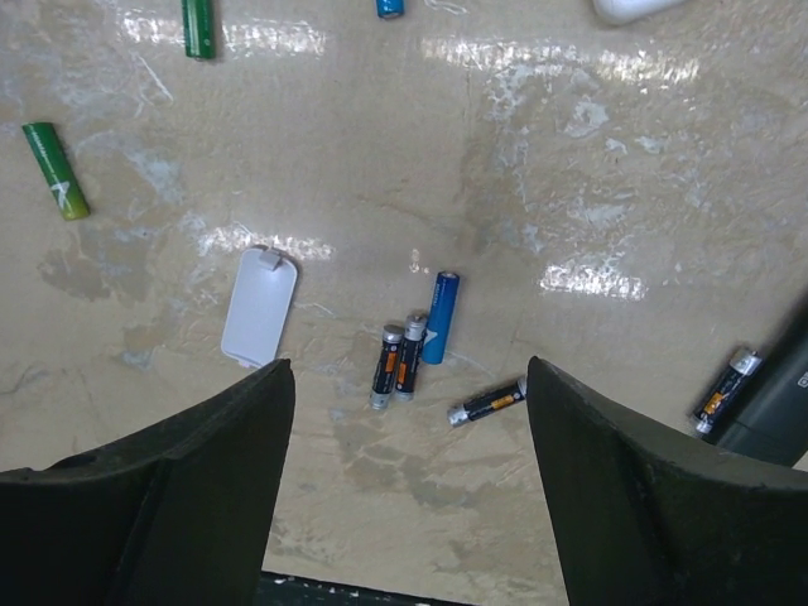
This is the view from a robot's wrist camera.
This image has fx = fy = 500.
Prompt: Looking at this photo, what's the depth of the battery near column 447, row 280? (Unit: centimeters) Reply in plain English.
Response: In this image, the depth of the battery near column 447, row 280 is roughly 21.6 cm.

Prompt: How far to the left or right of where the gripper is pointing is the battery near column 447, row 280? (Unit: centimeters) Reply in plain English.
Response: The sideways correction needed to align the end effector with the battery near column 447, row 280 is 1.6 cm to the right.

